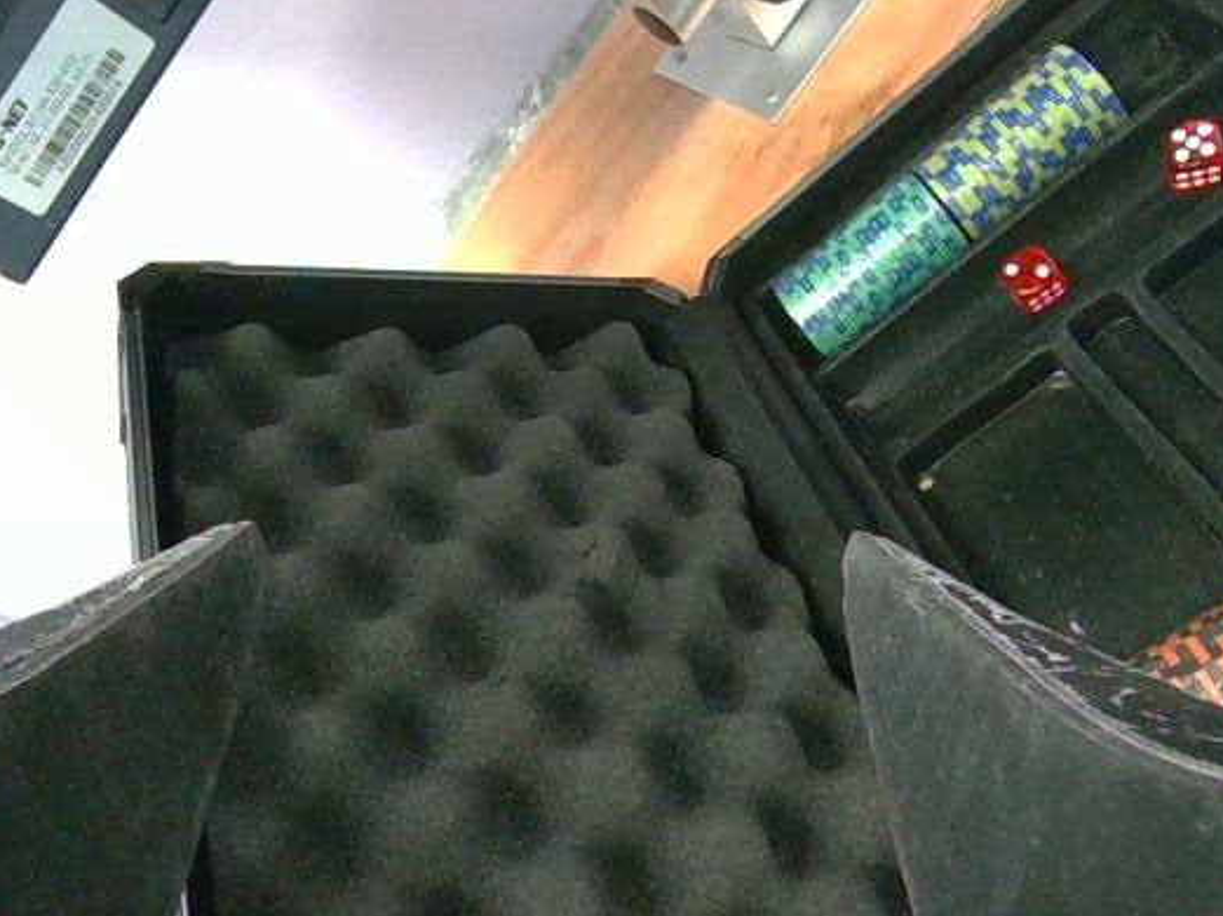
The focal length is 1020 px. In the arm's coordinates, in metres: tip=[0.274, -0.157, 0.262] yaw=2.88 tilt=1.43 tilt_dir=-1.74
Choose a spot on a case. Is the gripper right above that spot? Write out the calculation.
Case: at (1088, 449)
Going straight down, the gripper lands at: (1009, 789)
Error right in the picture ≈ 0.046 m
Error up in the picture ≈ 0.107 m
Picture right, in the arm's axes = (cos(yaw), sin(yaw)) = (cos(2.88), sin(2.88)) = (-0.966, 0.259)
Picture up, in the arm's axes = (-sin(yaw), cos(yaw)) = (-0.259, -0.966)
Move = error right · picture right + error up · picture up = 0.046 · (-0.966, 0.259) + 0.107 · (-0.259, -0.966) = (-0.072, -0.091) m
New position = tip + move = (0.274, -0.157) + (-0.072, -0.091) = (0.202, -0.248) m
Distance to move = √((-0.072)² + (-0.091)²) = 0.116 m
Lined up (within 0.02 m)? 0.116 ≥ 0.02, so no
